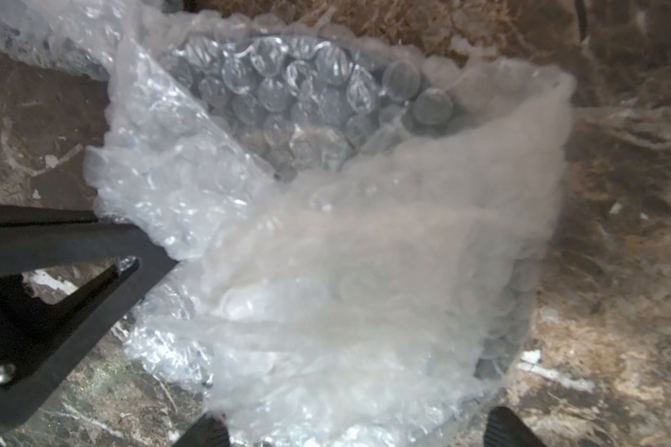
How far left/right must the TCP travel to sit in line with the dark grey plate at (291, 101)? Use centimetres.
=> 1.9 centimetres left.
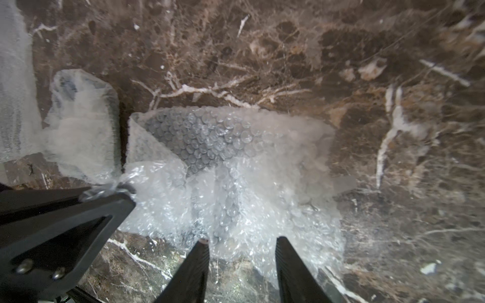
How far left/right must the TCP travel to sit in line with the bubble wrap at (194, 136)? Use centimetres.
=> 4.7 centimetres left.
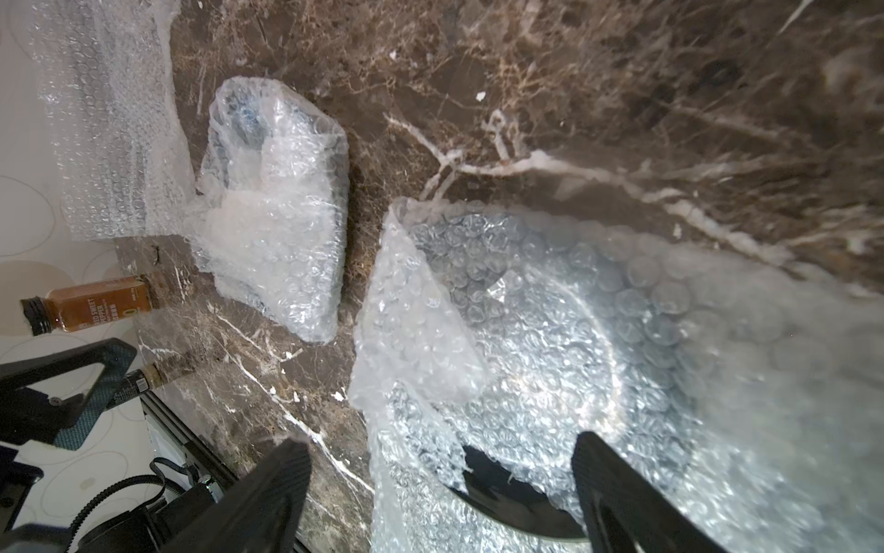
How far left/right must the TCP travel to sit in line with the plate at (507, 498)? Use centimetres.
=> 3.3 centimetres right.
